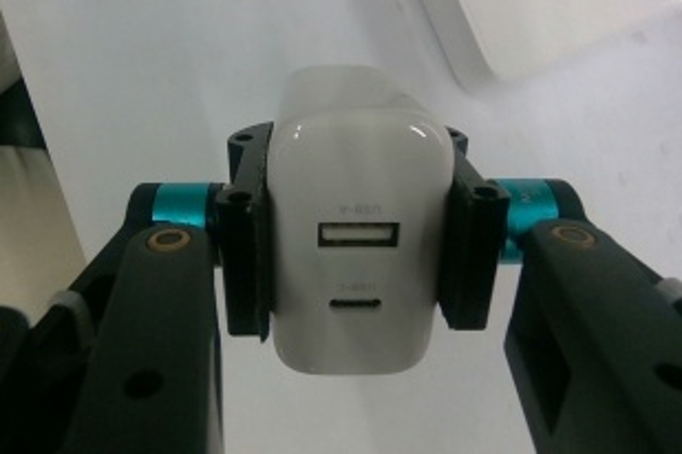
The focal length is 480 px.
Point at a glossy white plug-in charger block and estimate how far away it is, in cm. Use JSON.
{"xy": [360, 150], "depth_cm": 8.5}
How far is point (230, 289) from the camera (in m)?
0.087
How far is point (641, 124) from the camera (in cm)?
18.0
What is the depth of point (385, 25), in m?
0.179
